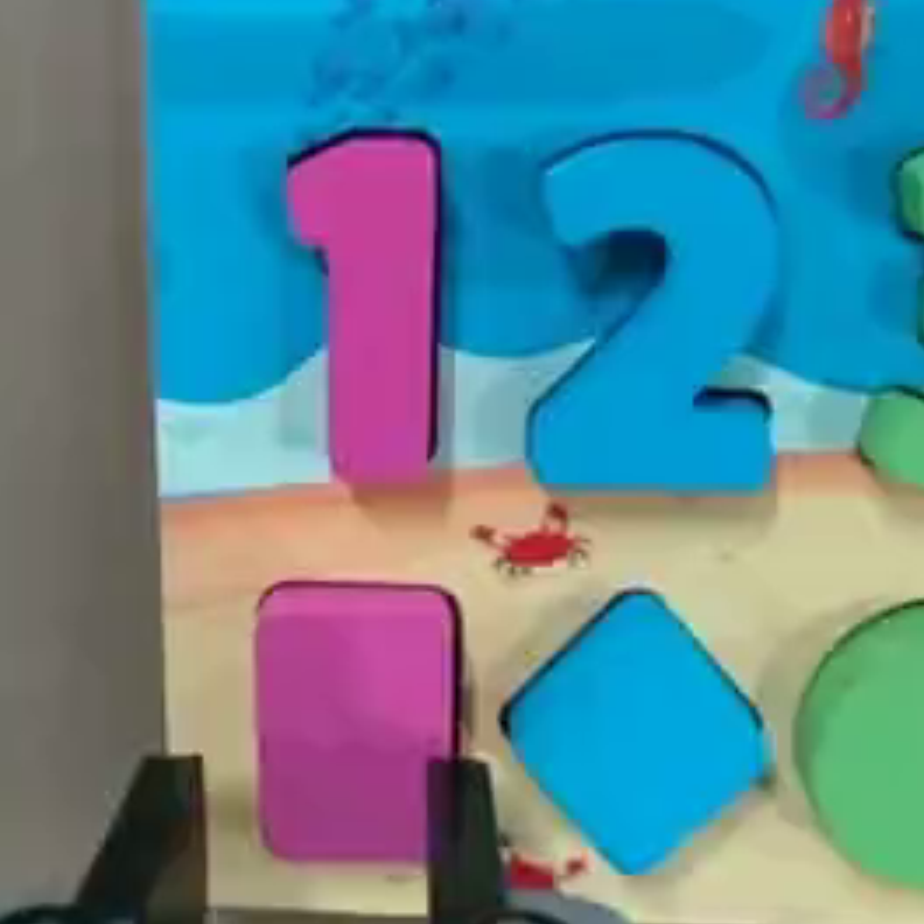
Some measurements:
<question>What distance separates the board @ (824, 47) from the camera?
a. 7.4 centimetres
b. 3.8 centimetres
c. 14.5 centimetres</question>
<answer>c</answer>
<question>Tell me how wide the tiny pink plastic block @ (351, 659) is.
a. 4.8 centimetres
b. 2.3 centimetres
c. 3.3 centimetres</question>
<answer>b</answer>
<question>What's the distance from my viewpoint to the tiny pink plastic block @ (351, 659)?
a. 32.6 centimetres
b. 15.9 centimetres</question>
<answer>b</answer>
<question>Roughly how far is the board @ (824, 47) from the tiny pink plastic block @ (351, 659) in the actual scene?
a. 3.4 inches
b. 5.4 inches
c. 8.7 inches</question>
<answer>a</answer>
